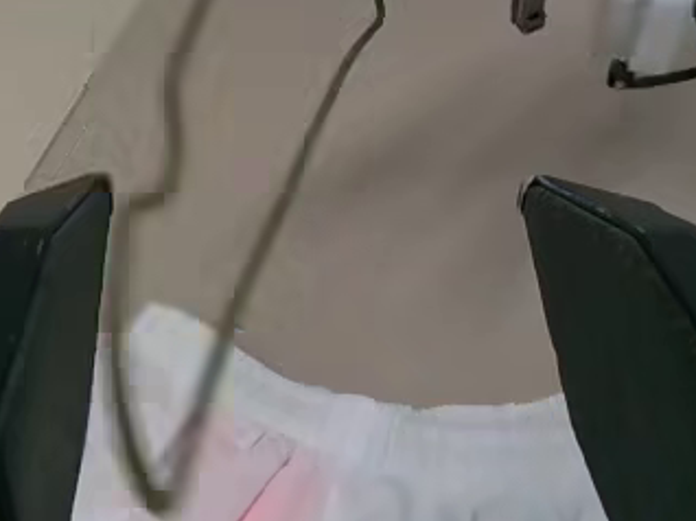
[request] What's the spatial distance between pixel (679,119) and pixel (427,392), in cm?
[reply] 23.4 cm
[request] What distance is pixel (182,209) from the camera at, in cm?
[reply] 45.3 cm
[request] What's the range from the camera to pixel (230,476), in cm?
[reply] 32.5 cm
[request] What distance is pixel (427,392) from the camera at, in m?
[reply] 0.365 m
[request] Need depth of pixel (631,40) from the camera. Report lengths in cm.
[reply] 31.4 cm
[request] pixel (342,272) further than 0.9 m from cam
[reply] nope
